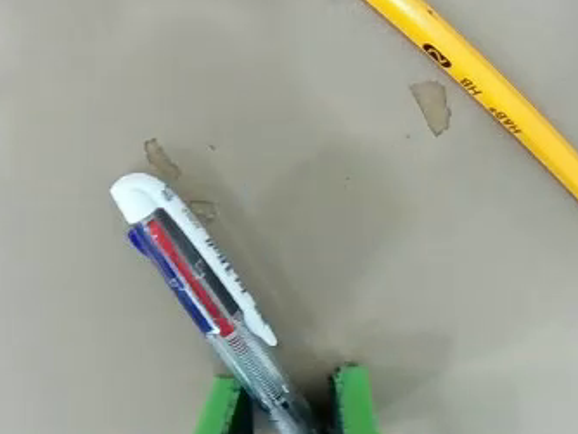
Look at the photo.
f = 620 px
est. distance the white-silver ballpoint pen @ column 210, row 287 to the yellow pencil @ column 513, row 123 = 0.07 m
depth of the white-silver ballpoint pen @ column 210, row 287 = 0.13 m
